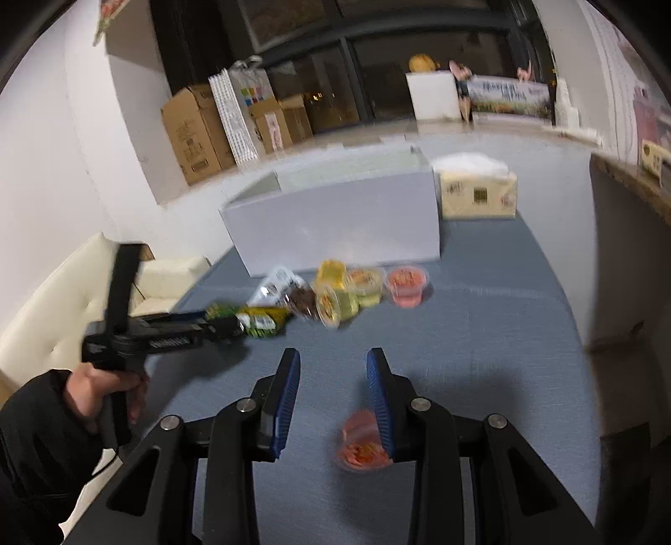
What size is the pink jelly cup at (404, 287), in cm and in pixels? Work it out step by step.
Physical size ~ 4.4 cm
Endpoints: (398, 305), (412, 265)
Size in pixels = sqrt((412 - 398)**2 + (305 - 265)**2) = 42 px
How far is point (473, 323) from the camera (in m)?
0.220
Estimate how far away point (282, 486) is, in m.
0.147
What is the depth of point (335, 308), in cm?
24.7
